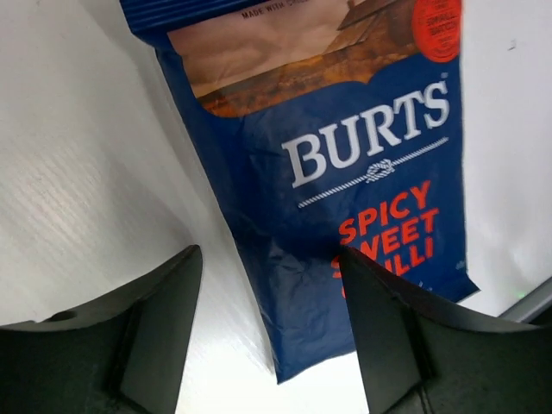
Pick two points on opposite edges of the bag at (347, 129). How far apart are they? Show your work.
True span ≈ 11.4 cm
Edge pixels: (212, 186), (460, 82)
Span in pixels = √((460 - 212)² + (186 - 82)²) = 269 px
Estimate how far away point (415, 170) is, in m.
0.15
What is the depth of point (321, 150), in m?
0.13
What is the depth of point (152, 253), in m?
0.14
